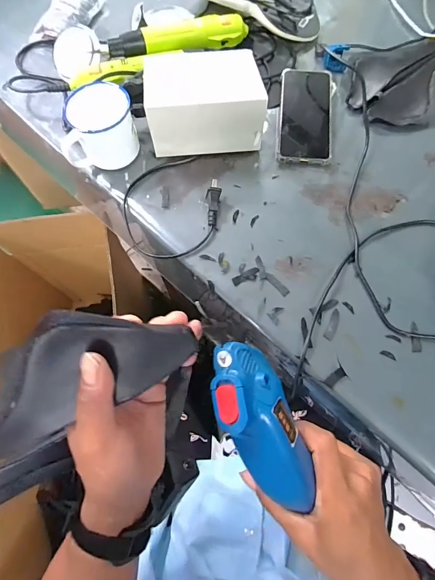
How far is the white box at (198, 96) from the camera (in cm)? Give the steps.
Edges: (144, 103), (267, 103)
Physical size ~ 17.6 cm
Apparent size = 267 - 144 = 123 px
Focal length ~ 350 px
Depth = focal length * physical size / apparent size = 350 * 17.6 / 123 = 50.1 cm
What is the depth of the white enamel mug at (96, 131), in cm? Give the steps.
Edges: (102, 81), (102, 169)
Physical size ~ 12.3 cm
Apparent size = 169 - 81 = 88 px
Depth = focal length * physical size / apparent size = 350 * 12.3 / 88 = 48.9 cm
